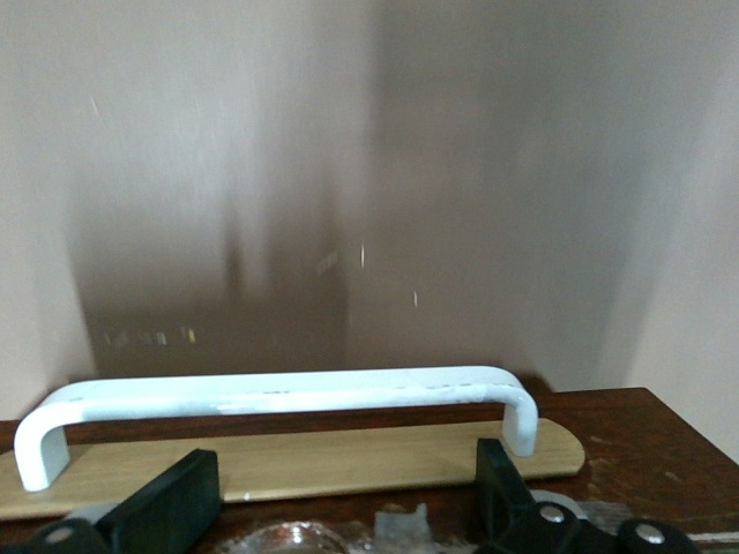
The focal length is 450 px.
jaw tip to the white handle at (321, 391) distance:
2.4 centimeters.
